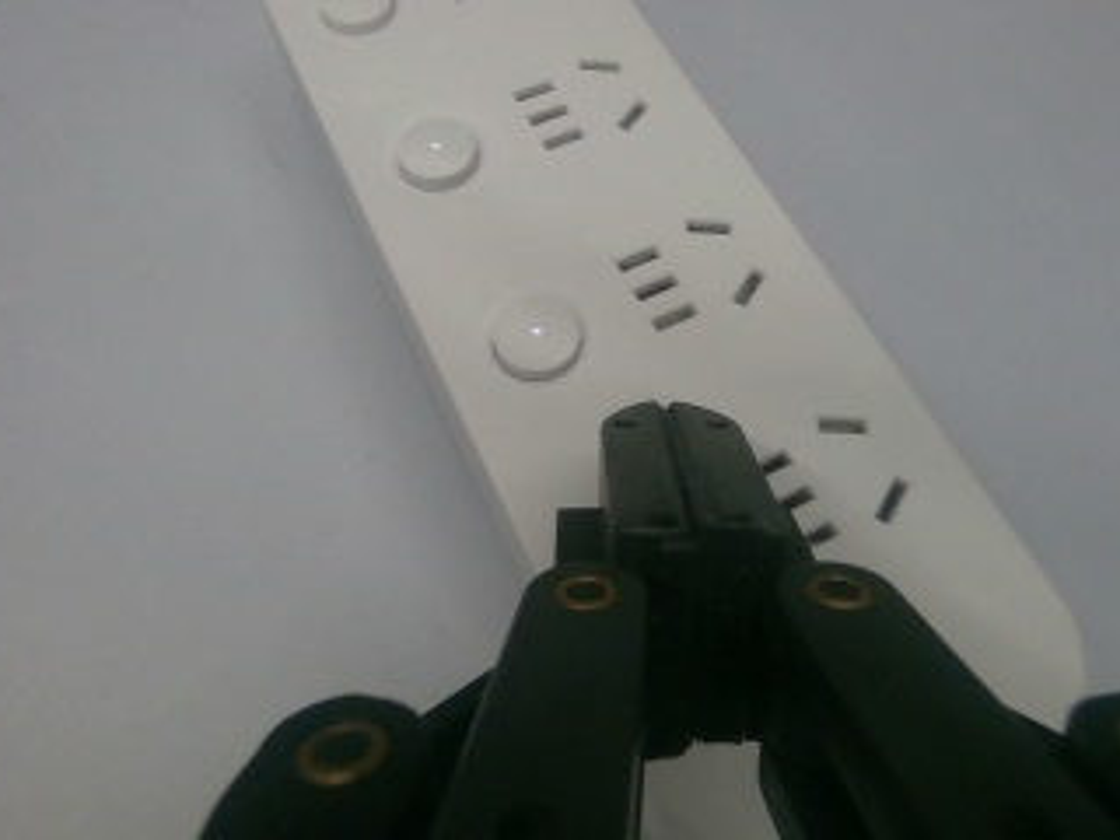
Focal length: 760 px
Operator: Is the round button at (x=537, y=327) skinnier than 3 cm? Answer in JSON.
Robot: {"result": true}
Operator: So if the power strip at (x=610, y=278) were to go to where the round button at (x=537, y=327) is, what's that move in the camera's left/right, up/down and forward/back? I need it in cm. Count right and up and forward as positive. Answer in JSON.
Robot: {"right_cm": -1.2, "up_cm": -0.9, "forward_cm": -0.5}
